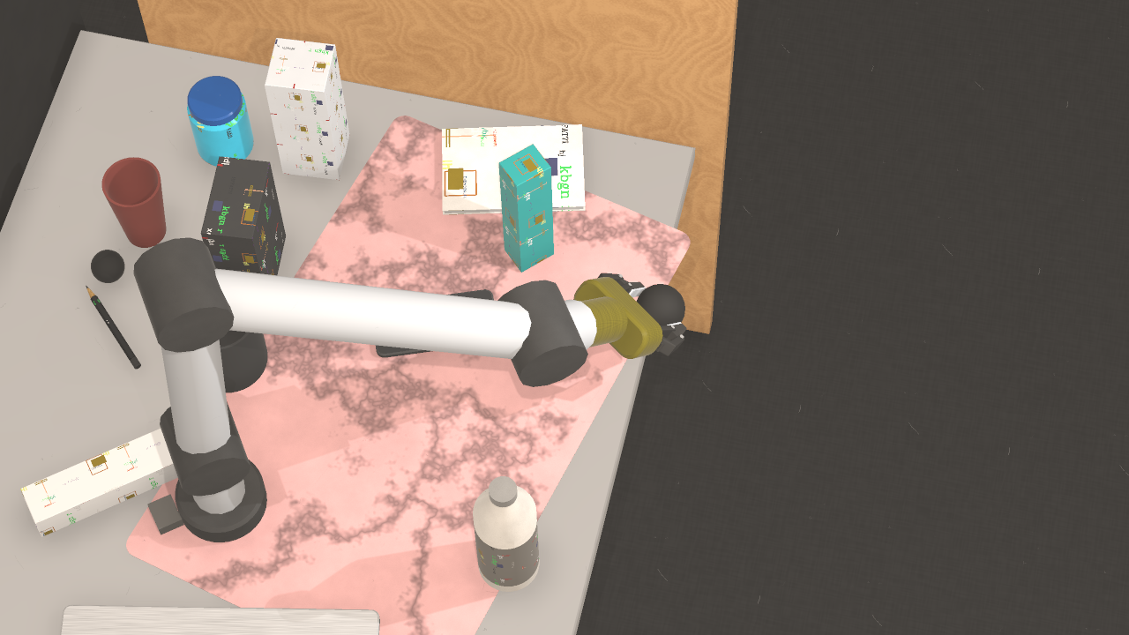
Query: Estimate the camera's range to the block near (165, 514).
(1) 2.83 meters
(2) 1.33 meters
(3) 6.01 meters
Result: (1)
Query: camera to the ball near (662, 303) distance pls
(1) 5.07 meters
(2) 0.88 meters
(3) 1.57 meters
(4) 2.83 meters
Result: (4)
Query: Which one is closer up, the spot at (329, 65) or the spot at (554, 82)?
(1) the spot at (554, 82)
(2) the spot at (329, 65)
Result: (2)
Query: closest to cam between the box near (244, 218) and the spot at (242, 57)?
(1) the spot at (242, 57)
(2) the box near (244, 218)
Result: (2)
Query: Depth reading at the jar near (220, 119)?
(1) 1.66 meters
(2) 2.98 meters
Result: (2)
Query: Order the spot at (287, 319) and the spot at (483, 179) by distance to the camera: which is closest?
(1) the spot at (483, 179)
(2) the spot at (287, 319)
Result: (2)
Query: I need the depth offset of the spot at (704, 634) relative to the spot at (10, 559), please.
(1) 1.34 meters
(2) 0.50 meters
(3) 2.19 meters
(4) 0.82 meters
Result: (4)
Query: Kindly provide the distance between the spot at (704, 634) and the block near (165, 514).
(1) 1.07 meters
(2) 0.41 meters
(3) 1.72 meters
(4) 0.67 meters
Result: (1)
